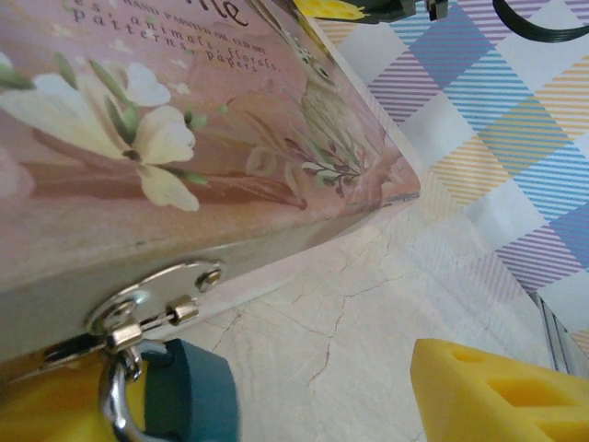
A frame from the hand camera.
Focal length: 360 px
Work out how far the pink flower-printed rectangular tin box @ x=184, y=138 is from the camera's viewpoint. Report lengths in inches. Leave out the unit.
2.7
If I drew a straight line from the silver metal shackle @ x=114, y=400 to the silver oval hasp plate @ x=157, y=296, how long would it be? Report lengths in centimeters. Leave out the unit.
2.0
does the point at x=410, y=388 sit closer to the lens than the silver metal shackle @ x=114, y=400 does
No
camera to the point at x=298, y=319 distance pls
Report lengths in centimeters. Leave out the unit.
18.1
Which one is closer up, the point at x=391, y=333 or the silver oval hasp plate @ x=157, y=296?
silver oval hasp plate @ x=157, y=296
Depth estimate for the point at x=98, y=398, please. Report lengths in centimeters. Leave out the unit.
6.3
